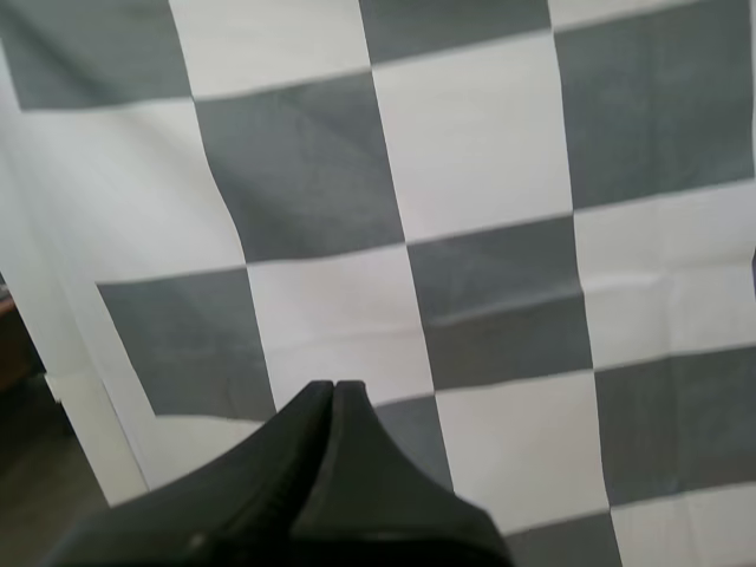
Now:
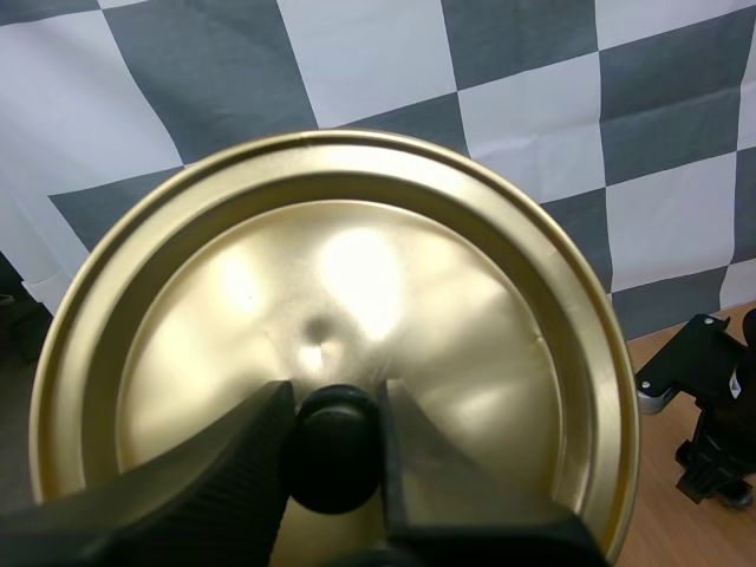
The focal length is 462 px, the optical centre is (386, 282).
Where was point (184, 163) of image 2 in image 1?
[246, 261]
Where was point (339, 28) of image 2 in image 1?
[442, 134]
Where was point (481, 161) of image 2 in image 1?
[595, 296]
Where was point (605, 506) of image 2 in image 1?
out of view
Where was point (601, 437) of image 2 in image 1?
out of view
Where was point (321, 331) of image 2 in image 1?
out of view
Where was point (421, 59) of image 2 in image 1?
[532, 174]
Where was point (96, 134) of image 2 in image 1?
[160, 222]
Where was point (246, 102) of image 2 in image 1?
[326, 203]
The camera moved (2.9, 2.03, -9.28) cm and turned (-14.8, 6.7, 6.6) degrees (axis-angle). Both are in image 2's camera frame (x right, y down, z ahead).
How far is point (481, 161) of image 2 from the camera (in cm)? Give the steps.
Same point in image 1: (595, 296)
Lens distortion: small
Without the rotation = (595, 296) rotated by (14.8, -6.7, -6.6) degrees = (532, 156)
Shift in x = 532 − 481 = 51 px
Pixels from centre = 532 − 386 = 146 px
Depth = (focal length × move right − pixels from centre × move ahead) ÷ shift = (462 × 2.9 − 146 × (-9.28)) ÷ 51 = (1339.8 − (-1354.88)) ÷ 51 = 2694.68 ÷ 51 = 52.8 cm
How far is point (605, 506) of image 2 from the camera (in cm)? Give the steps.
Same point in image 1: out of view, so can't triangulate
Depth ≈ 13.1 cm
